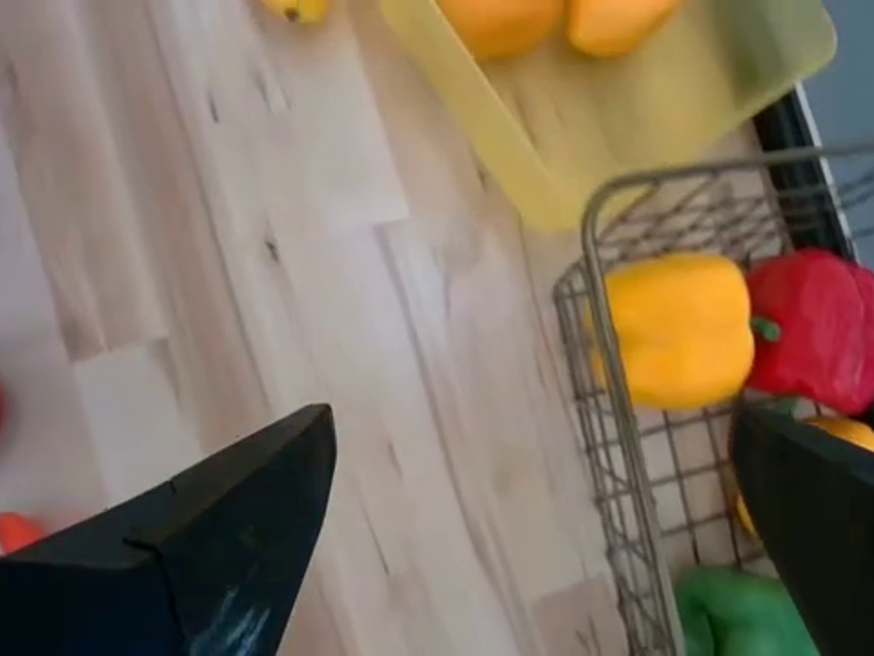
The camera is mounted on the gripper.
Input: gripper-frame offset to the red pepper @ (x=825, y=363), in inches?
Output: The gripper should go 6.1 inches right, 2.3 inches down and 6.5 inches forward.
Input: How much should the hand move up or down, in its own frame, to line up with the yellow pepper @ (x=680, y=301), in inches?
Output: Go 1.0 inches down.
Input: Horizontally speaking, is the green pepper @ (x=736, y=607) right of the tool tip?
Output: yes
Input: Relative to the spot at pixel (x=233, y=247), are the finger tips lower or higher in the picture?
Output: The finger tips are lower in the picture.
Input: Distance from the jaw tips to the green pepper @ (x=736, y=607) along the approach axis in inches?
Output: It's 4.5 inches.
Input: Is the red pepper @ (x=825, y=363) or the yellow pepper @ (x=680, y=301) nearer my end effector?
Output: The yellow pepper is closer.
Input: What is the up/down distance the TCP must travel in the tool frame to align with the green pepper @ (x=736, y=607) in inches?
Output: Estimate: 6.3 inches down.
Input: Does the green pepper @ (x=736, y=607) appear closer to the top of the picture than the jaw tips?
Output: No.
